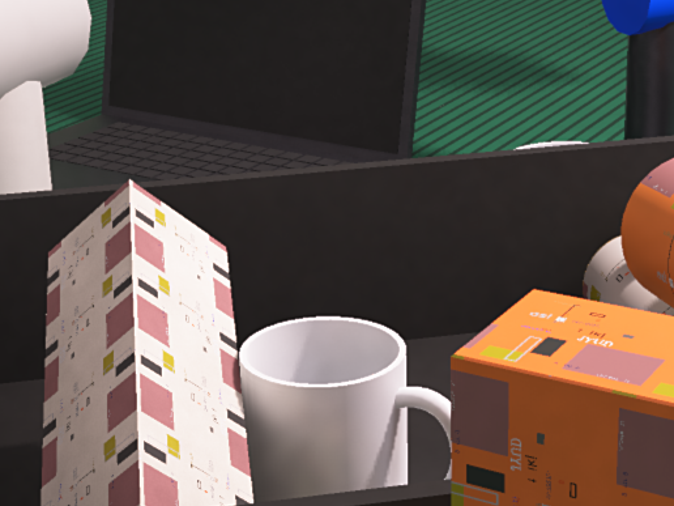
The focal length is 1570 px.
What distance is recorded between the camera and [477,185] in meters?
0.97

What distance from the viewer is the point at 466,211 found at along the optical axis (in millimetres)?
975

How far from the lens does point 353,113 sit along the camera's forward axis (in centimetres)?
132.1

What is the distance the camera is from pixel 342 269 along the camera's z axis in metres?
0.97

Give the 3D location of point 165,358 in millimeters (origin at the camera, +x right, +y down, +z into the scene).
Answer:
(-78, 48, 717)

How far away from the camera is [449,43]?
1.74m

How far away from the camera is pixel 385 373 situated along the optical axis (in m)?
0.74

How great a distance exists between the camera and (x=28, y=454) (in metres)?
0.87

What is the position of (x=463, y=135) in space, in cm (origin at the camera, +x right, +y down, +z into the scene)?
(11.4, -10.6, 141.6)

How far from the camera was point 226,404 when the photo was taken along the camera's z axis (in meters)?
0.73

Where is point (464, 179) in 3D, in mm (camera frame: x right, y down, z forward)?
(78, -45, 968)

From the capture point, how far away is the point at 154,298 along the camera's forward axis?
744 millimetres

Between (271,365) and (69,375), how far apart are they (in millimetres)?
111
